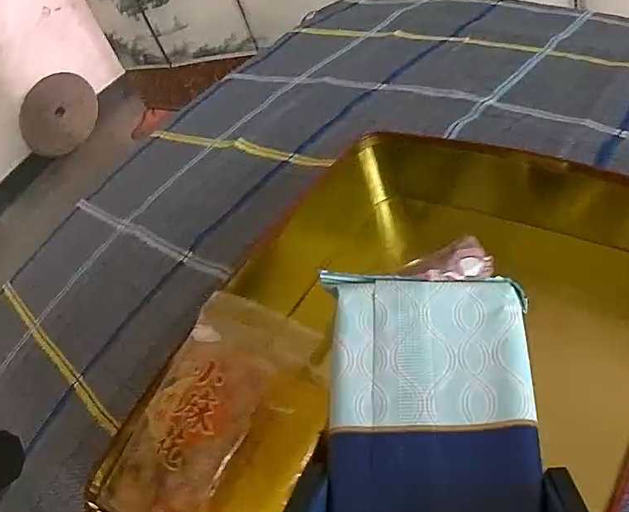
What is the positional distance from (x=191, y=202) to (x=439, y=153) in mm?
208

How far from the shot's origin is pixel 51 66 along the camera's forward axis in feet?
8.147

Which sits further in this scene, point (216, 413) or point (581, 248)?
point (581, 248)

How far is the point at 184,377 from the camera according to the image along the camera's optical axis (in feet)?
0.580

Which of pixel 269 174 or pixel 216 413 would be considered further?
pixel 269 174

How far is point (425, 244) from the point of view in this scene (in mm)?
268

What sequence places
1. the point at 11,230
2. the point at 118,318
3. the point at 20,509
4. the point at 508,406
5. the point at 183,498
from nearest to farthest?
the point at 508,406 < the point at 183,498 < the point at 20,509 < the point at 118,318 < the point at 11,230

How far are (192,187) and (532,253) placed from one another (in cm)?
27.2

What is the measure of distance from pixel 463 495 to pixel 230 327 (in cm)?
11.6

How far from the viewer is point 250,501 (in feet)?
0.521

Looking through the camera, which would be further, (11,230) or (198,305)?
(11,230)

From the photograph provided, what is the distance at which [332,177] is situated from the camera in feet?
0.858

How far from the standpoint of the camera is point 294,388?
0.569ft

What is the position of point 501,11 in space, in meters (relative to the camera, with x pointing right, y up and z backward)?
(0.185, 0.276, -0.486)

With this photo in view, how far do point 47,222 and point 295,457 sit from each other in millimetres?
2296

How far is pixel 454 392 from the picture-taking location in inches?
4.50

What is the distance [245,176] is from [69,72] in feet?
8.856

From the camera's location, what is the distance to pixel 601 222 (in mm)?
217

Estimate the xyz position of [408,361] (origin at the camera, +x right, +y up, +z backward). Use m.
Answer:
(0.023, -0.026, -0.123)

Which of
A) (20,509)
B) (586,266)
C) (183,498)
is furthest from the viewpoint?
(20,509)

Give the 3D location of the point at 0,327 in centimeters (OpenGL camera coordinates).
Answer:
(-28.3, -4.8, -38.7)

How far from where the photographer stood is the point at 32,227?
7.030 ft

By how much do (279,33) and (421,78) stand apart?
1.148 metres
